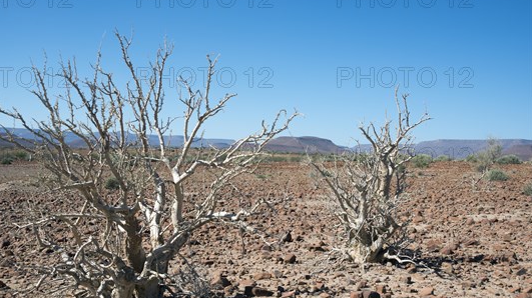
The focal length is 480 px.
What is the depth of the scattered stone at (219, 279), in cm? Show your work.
Opposite edges: (209, 282), (230, 282)
Actual size ≈ 24.8 cm
Size in pixels = 230 - 209 = 21 px
Distance = focal length * actual size / size in pixels = 480 * 24.8 / 21 = 566.9 cm
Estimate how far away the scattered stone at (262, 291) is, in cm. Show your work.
Opposite edges: (251, 291), (274, 293)
Actual size ≈ 24.1 cm
Size in pixels = sqrt((274 - 251)^2 + (293 - 291)^2) = 23 px
Distance = focal length * actual size / size in pixels = 480 * 24.1 / 23 = 503.0 cm
